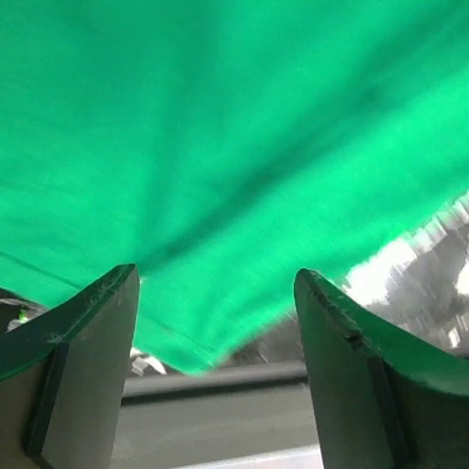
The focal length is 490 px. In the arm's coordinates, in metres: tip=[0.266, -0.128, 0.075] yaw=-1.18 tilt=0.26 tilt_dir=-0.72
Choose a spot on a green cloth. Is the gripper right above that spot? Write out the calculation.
Green cloth: at (222, 100)
Where the gripper would land: (181, 153)
Error right in the picture: about 0.016 m
Error up in the picture: about 0.023 m
Picture right, in the arm's axes = (cos(yaw), sin(yaw)) = (cos(-1.18), sin(-1.18)) = (0.381, -0.925)
Picture up, in the arm's axes = (-sin(yaw), cos(yaw)) = (0.925, 0.381)
Move = error right * picture right + error up * picture up = 0.016 * (0.381, -0.925) + 0.023 * (0.925, 0.381) = (0.027, -0.006) m
Target = tip + move = (0.266, -0.128) + (0.027, -0.006) = (0.293, -0.134) m
Length of the move = sqrt(0.027^2 + (-0.006)^2) = 0.028 m
Lined up (within 0.02 m)? 0.028 >= 0.02, so no
